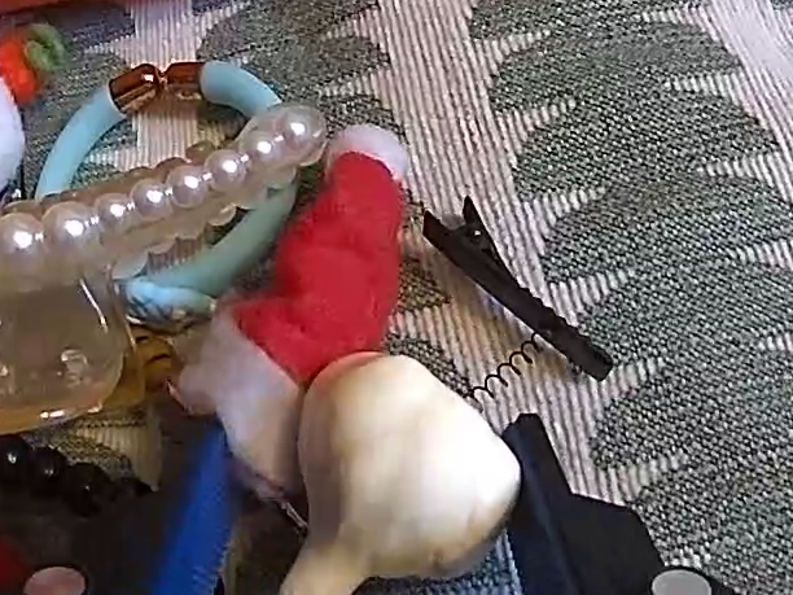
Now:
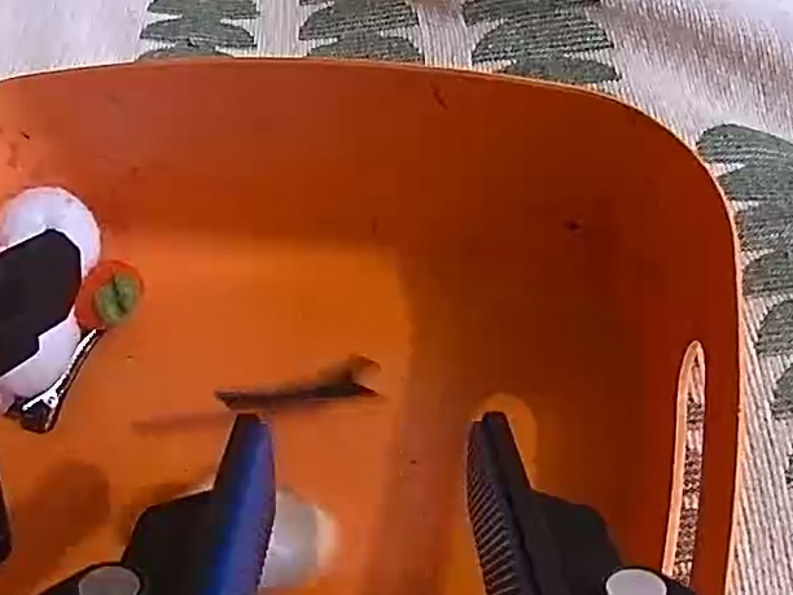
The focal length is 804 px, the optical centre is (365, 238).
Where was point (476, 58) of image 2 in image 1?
out of view
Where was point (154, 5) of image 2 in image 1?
out of view
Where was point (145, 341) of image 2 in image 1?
out of view
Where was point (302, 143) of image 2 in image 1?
out of view
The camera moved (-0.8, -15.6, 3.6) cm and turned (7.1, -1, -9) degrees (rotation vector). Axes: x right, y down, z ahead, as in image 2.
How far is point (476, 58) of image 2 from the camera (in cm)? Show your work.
In image 1: out of view, so can't triangulate
Estimated depth ≈ 26.1 cm
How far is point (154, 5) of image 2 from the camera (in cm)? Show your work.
In image 1: out of view, so can't triangulate
Estimated depth ≈ 30.0 cm
